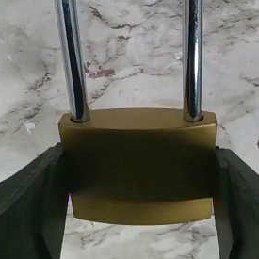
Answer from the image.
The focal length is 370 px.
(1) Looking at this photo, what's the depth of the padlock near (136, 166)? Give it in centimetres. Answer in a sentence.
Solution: In camera coordinates, the padlock near (136, 166) has a depth of 13.6 cm.
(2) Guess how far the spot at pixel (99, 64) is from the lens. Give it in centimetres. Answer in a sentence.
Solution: From the lens, the spot at pixel (99, 64) is about 21.8 cm away.
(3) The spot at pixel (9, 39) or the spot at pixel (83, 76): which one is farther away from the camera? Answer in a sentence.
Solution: Of the spot at pixel (9, 39) and the spot at pixel (83, 76), the more distant from the viewpoint is the spot at pixel (9, 39).
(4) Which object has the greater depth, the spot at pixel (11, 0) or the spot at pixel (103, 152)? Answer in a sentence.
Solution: Between the spot at pixel (103, 152) and the spot at pixel (11, 0), the one that lies farther from the camera is the spot at pixel (11, 0).
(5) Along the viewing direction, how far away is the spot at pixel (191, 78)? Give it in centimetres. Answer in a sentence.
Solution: The distance between the camera and the spot at pixel (191, 78) comes out to 12.7 cm.
